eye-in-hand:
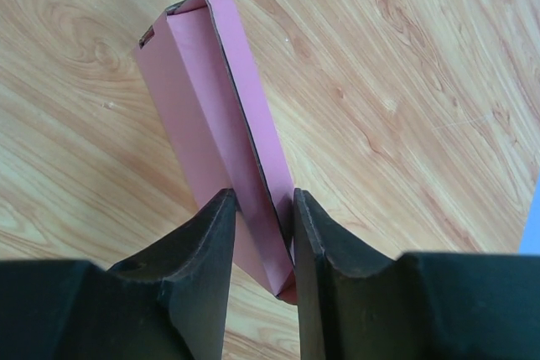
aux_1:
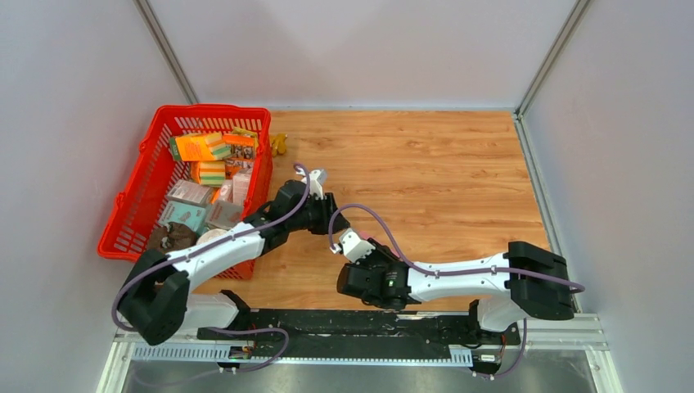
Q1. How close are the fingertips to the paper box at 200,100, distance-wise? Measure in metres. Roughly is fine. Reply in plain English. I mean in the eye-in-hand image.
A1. Estimated at 0.05 meters.

